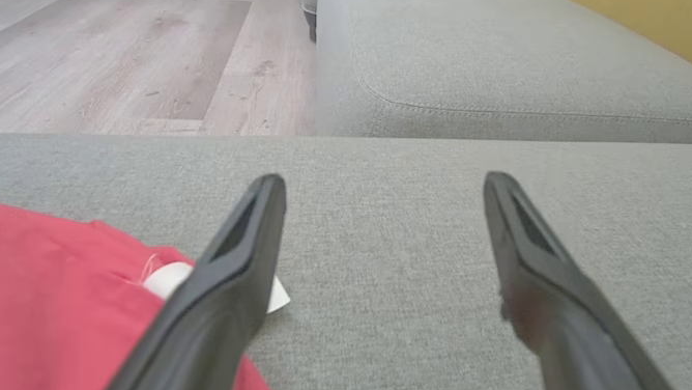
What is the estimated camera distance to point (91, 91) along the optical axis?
4.159ft

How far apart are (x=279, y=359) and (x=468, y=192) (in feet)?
0.53

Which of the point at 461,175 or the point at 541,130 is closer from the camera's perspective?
the point at 461,175

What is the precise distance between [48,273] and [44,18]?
75.15 inches

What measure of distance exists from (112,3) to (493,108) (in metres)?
1.85

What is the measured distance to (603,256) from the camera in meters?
0.25

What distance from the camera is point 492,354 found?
201 mm

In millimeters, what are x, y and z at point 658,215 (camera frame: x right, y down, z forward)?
(188, 13, 292)

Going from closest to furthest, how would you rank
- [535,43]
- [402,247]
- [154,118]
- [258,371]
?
[258,371] → [402,247] → [535,43] → [154,118]

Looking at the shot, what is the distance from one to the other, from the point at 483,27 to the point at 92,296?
2.137ft

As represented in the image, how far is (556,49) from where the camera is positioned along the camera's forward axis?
2.130 ft

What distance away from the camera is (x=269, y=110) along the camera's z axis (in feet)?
4.11

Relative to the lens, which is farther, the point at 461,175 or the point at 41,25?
the point at 41,25

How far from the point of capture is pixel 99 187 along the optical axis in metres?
0.29

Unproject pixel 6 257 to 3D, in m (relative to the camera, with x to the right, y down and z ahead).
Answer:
(-0.111, 0.020, 0.174)

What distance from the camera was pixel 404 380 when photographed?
190 mm

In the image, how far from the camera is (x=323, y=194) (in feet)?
0.97

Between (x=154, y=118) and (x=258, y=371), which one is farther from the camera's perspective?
(x=154, y=118)

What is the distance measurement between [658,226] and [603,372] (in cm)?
25.9

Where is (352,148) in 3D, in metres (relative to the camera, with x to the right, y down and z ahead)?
(0.005, -0.033, 0.357)

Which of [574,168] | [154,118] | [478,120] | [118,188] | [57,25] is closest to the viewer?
[118,188]

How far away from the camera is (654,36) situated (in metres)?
0.87

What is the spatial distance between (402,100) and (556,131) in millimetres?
180
